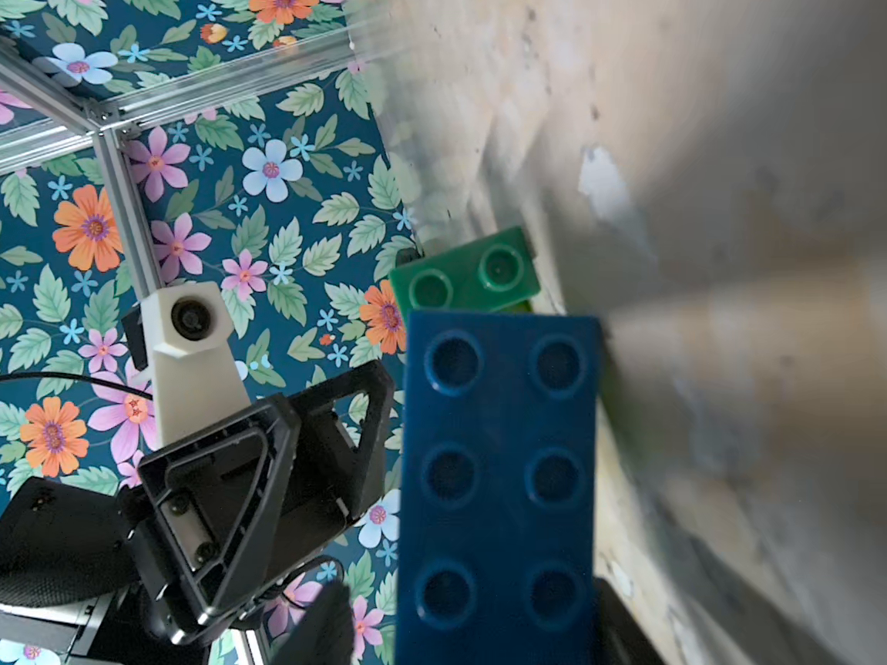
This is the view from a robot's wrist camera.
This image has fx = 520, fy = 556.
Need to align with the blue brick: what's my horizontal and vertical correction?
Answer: 0.6 cm right and 2.8 cm up.
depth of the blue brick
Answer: Approximately 7.9 cm.
